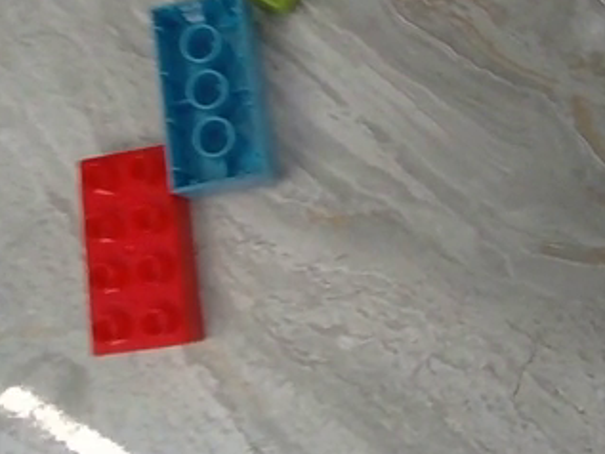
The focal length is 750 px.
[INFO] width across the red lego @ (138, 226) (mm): 34
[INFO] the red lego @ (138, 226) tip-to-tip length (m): 0.063
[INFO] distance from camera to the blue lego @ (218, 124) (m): 0.242
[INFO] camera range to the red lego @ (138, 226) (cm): 23.7
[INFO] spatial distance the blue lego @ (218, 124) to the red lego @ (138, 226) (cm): 4.1
